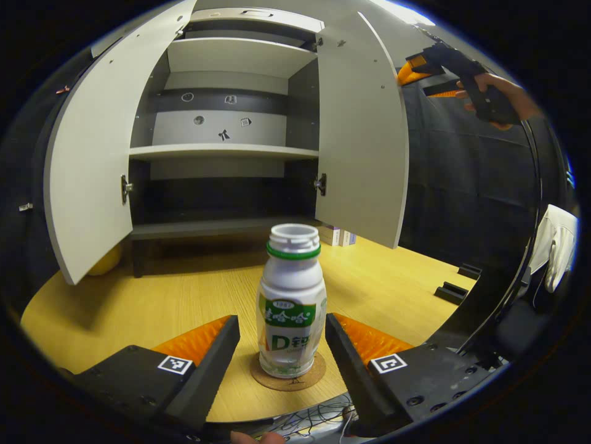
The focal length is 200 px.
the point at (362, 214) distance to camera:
39.4 centimeters
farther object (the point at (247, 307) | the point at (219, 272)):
the point at (219, 272)
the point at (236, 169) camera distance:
66.0 centimeters
